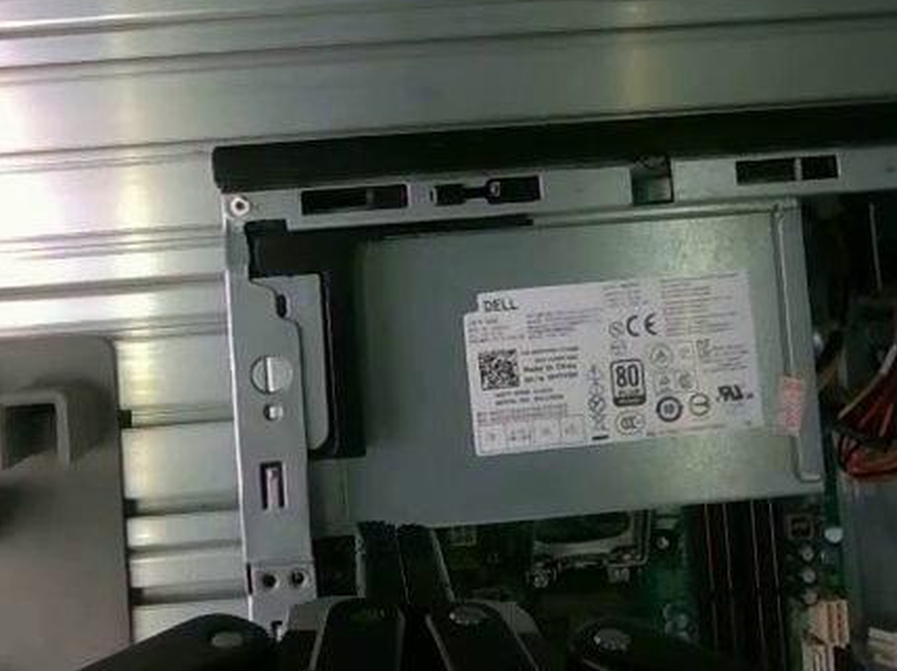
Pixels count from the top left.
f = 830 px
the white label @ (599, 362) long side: 77 millimeters.
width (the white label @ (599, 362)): 42 millimeters.
